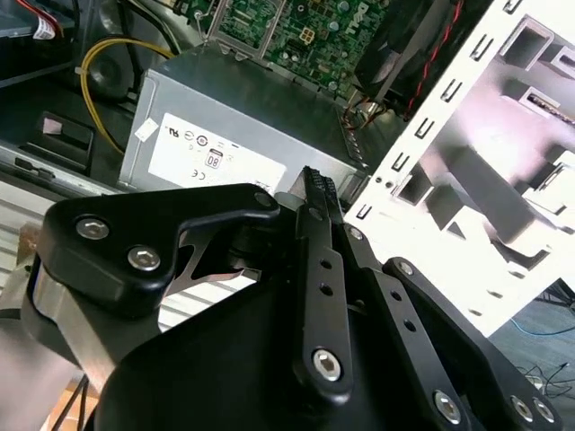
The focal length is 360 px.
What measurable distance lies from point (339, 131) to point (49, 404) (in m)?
0.424

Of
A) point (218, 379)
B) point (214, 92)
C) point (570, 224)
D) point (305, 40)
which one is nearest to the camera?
point (218, 379)

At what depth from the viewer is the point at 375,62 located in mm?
249

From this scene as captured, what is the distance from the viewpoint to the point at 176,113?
0.673ft

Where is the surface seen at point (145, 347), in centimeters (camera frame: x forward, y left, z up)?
(6.1, 2.4, -2.3)

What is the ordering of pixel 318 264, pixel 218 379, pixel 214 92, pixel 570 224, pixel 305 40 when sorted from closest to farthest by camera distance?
1. pixel 218 379
2. pixel 318 264
3. pixel 214 92
4. pixel 305 40
5. pixel 570 224

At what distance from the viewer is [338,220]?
13.1 cm

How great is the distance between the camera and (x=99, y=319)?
70 millimetres

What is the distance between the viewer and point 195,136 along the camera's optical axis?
212 mm

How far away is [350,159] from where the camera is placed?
8.98 inches

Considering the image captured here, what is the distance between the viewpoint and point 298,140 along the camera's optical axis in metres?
0.211

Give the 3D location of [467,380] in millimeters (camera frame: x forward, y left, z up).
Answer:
(86, -44, -41)

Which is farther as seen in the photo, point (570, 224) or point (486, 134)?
point (570, 224)

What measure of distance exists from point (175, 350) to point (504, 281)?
0.513 meters

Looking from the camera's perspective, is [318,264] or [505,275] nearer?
[318,264]

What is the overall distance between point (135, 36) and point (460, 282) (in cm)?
47.3

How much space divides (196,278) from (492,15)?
171mm

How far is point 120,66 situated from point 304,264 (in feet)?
1.098

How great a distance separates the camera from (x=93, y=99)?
1.158 feet

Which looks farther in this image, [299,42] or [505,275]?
[505,275]

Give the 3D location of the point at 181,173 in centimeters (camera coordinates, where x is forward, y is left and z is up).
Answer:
(22.5, 6.6, 2.5)

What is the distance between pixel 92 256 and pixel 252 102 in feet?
0.586

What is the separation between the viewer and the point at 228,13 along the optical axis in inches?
11.85
